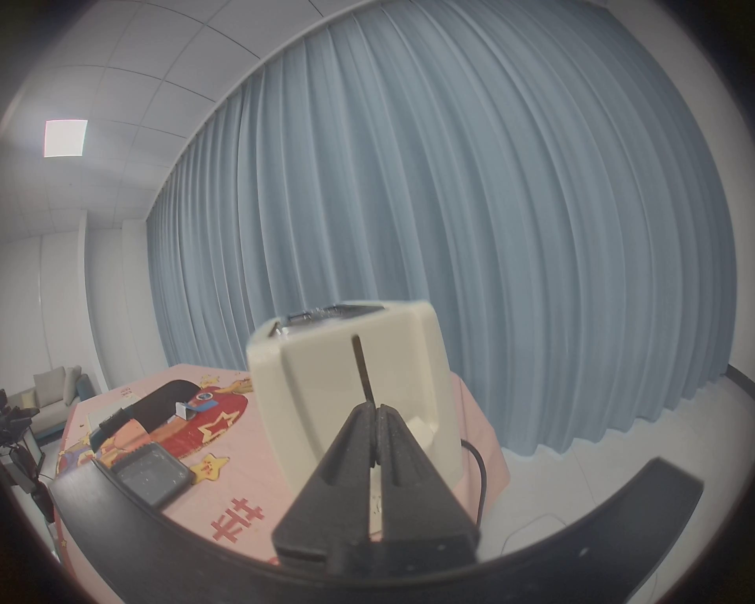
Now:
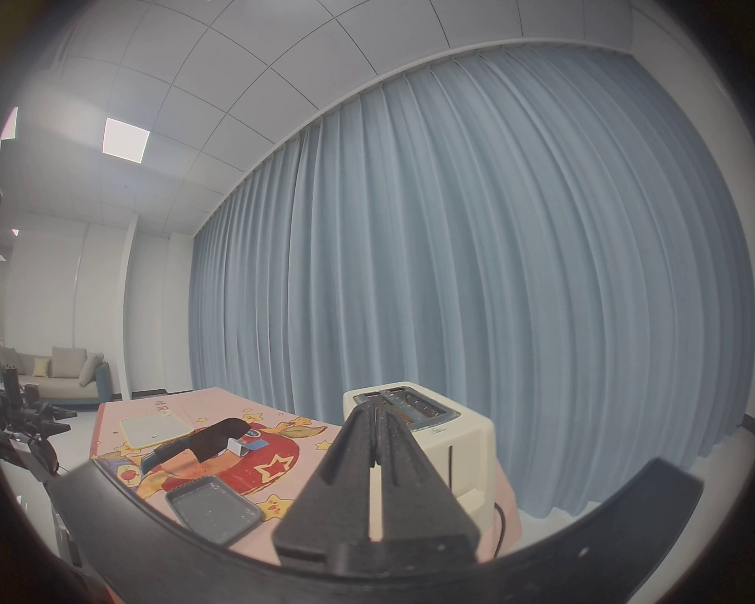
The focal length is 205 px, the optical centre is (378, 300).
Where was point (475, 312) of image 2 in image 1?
[435, 243]
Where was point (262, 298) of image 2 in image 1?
[217, 265]
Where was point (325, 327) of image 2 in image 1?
[282, 282]
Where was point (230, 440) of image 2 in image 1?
[177, 405]
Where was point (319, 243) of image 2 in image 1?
[267, 194]
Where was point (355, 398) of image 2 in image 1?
[277, 320]
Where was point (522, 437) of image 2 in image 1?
[497, 372]
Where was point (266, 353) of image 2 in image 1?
[230, 322]
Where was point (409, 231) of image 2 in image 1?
[359, 165]
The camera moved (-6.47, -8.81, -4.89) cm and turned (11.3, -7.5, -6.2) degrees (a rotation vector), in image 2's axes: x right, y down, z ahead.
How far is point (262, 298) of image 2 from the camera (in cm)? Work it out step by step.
In image 1: (217, 265)
Lens distortion: too large to triangulate
Estimated depth ≈ 142.4 cm
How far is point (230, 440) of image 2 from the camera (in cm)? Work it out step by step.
In image 1: (177, 405)
Lens distortion: too large to triangulate
Estimated depth ≈ 34.2 cm
